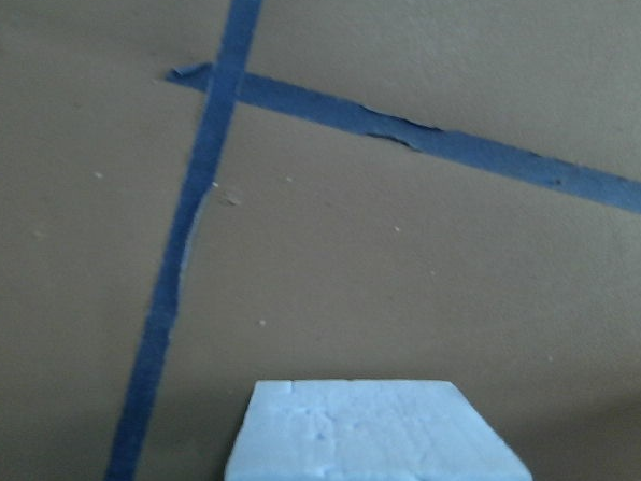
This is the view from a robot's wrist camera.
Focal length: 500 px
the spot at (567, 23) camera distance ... 160mm
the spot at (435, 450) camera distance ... 113mm
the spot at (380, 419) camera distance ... 130mm
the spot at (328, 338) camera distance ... 161mm
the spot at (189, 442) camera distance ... 160mm
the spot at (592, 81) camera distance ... 161mm
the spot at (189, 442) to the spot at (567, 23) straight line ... 182mm
